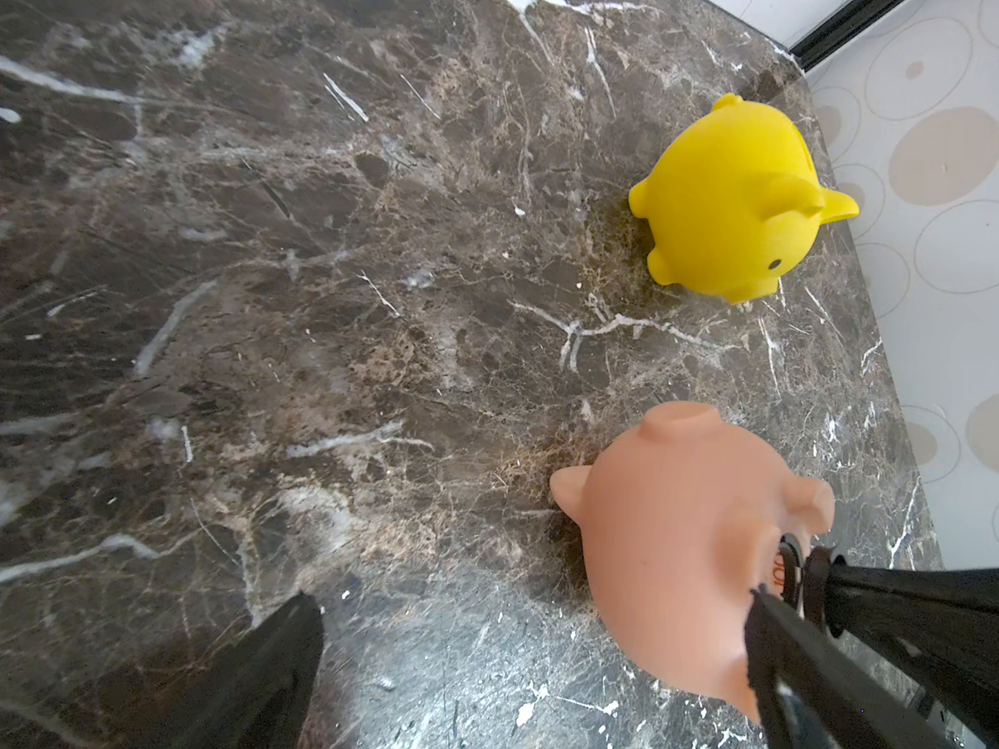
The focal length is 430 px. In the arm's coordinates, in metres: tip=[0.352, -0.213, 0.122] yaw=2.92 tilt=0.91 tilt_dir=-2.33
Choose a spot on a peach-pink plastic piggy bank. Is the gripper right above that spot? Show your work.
Peach-pink plastic piggy bank: at (687, 500)
Spot straight below the gripper: (390, 565)
Offset right in the image ≈ 0.088 m
Offset up in the image ≈ 0.025 m
Image right, in the arm's axes = (cos(yaw), sin(yaw)) = (cos(2.92), sin(2.92)) = (-0.976, 0.220)
Image up, in the arm's axes = (-sin(yaw), cos(yaw)) = (-0.220, -0.976)
Move = offset right × image right + offset up × image up = 0.088 × (-0.976, 0.220) + 0.025 × (-0.220, -0.976) = (-0.091, -0.005) m
Target = tip + move = (0.352, -0.213) + (-0.091, -0.005) = (0.261, -0.218) m
Length of the move = √((-0.091)² + (-0.005)²) = 0.091 m
Lined up (within 0.02 m)? 0.091 ≥ 0.02, so no
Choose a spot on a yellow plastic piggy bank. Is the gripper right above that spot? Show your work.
Yellow plastic piggy bank: at (734, 201)
Spot straight below the gripper: (390, 565)
Offset right in the image ≈ 0.164 m
Offset up in the image ≈ 0.188 m
Image right, in the arm's axes = (cos(yaw), sin(yaw)) = (cos(2.92), sin(2.92)) = (-0.976, 0.220)
Image up, in the arm's axes = (-sin(yaw), cos(yaw)) = (-0.220, -0.976)
Move = offset right × image right + offset up × image up = 0.164 × (-0.976, 0.220) + 0.188 × (-0.220, -0.976) = (-0.201, -0.147) m
Target = tip + move = (0.352, -0.213) + (-0.201, -0.147) = (0.151, -0.360) m
Length of the move = √((-0.201)² + (-0.147)²) = 0.249 m
Lined up (within 0.02 m)? 0.249 ≥ 0.02, so no
